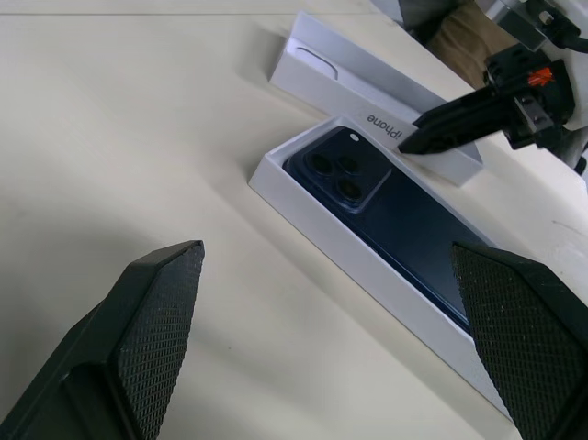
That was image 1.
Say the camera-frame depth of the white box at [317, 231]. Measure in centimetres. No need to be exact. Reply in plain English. The white box at [317, 231] sits 17 cm from the camera.
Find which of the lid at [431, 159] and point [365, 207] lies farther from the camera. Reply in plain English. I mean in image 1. Comparing point [365, 207] and the lid at [431, 159], the more distant object is the lid at [431, 159].
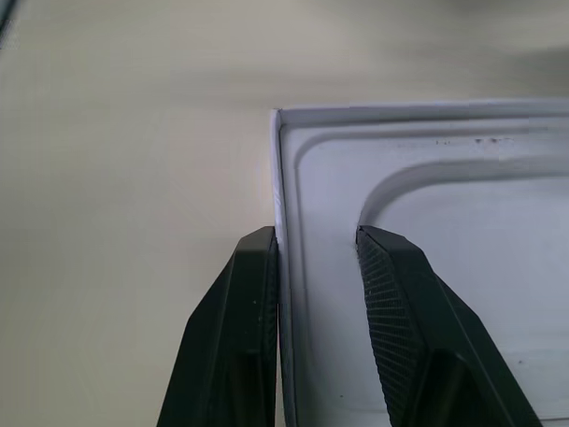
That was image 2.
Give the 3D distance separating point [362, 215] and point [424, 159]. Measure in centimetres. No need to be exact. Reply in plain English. The distance from point [362, 215] to point [424, 159] is 3 cm.
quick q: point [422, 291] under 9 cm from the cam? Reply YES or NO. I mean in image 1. NO
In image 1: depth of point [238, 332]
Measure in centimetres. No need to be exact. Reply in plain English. Measured from the camera, point [238, 332] is 13 cm away.
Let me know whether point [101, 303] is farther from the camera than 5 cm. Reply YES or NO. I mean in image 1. YES
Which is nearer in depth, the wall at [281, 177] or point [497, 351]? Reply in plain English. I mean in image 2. Comparing how far the wall at [281, 177] and point [497, 351] are from the camera, the nearer is point [497, 351].
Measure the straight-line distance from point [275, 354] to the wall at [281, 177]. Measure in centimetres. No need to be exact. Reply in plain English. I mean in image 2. The distance from point [275, 354] to the wall at [281, 177] is 5 cm.
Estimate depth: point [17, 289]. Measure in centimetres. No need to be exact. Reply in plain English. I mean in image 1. Point [17, 289] lies at roughly 10 cm from the camera.
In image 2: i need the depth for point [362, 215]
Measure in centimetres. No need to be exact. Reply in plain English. The camera sees point [362, 215] at a depth of 11 cm.
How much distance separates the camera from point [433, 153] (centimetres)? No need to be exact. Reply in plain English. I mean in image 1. The camera is separated from point [433, 153] by 28 cm.
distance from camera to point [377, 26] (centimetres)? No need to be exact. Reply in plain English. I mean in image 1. Point [377, 26] appears at a camera distance of 57 cm.
